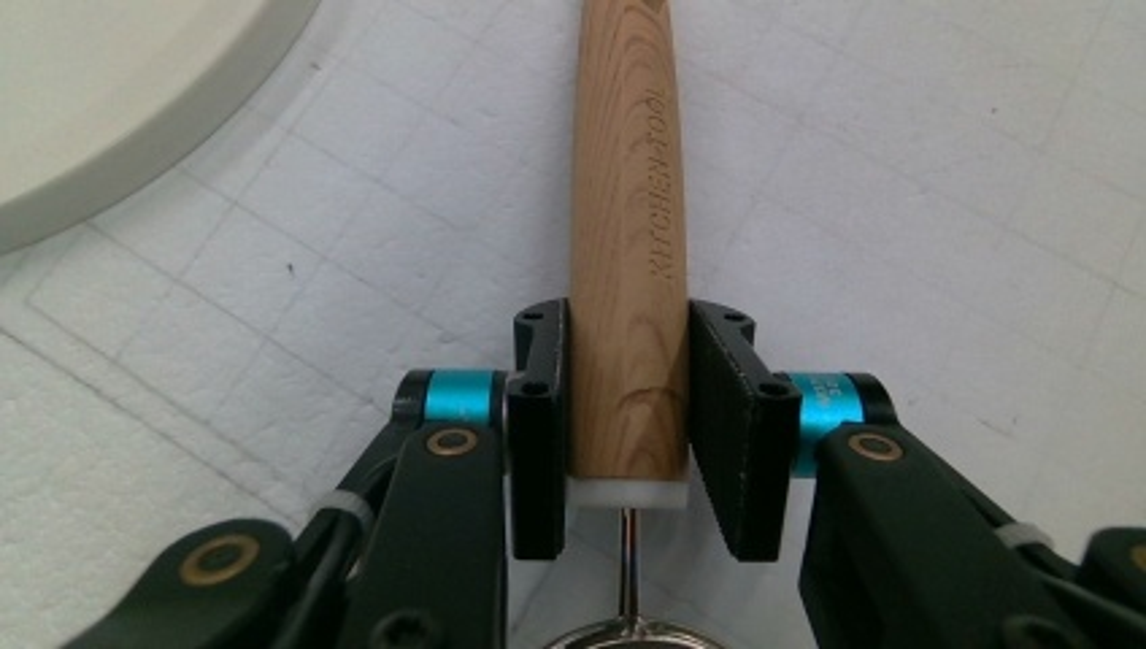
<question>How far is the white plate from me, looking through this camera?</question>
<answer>Around 11.9 cm</answer>
